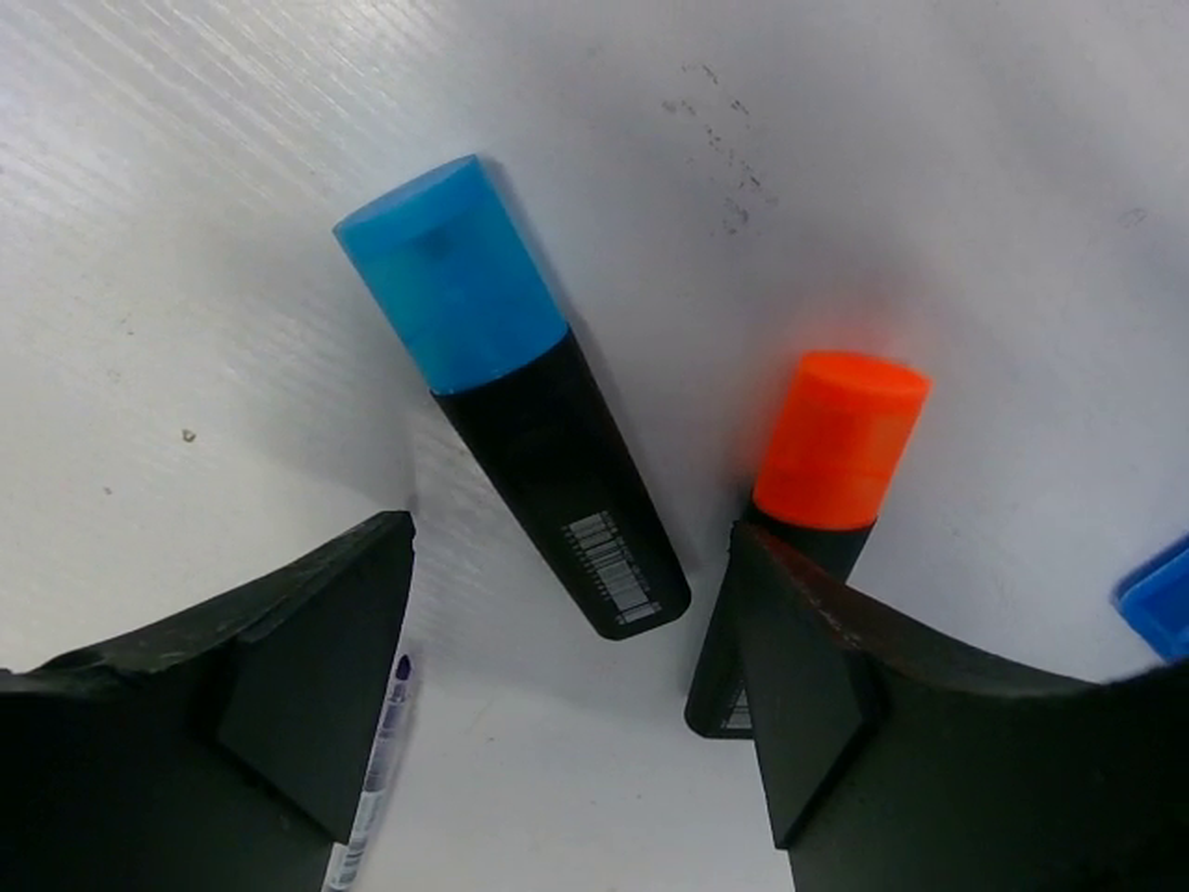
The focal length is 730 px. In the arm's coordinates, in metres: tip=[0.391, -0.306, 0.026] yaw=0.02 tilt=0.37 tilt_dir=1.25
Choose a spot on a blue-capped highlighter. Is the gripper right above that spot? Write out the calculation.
Blue-capped highlighter: at (511, 381)
Spot straight below the gripper: (564, 534)
Gap right in the image: about -0.009 m
Gap up in the image: about 0.037 m
Image right, in the arm's axes = (cos(yaw), sin(yaw)) = (cos(0.02), sin(0.02)) = (1.000, 0.020)
Image up, in the arm's axes = (-sin(yaw), cos(yaw)) = (-0.020, 1.000)
Move = gap right * image right + gap up * image up = -0.009 * (1.000, 0.020) + 0.037 * (-0.020, 1.000) = (-0.010, 0.037) m
Target = tip + move = (0.391, -0.306) + (-0.010, 0.037) = (0.381, -0.269) m
Length of the move = sqrt((-0.010)^2 + 0.037^2) = 0.038 m
Lined up (within 0.02 m)? 0.038 >= 0.02, so no
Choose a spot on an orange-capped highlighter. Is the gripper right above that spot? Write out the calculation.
Orange-capped highlighter: at (827, 484)
Spot straight below the gripper: (564, 534)
Gap right in the image: about 0.050 m
Gap up in the image: about 0.013 m
Image right, in the arm's axes = (cos(yaw), sin(yaw)) = (cos(0.02), sin(0.02)) = (1.000, 0.020)
Image up, in the arm's axes = (-sin(yaw), cos(yaw)) = (-0.020, 1.000)
Move = gap right * image right + gap up * image up = 0.050 * (1.000, 0.020) + 0.013 * (-0.020, 1.000) = (0.050, 0.014) m
Target = tip + move = (0.391, -0.306) + (0.050, 0.014) = (0.441, -0.292) m
Length of the move = sqrt(0.050^2 + 0.014^2) = 0.052 m
Lined up (within 0.02 m)? 0.052 >= 0.02, so no
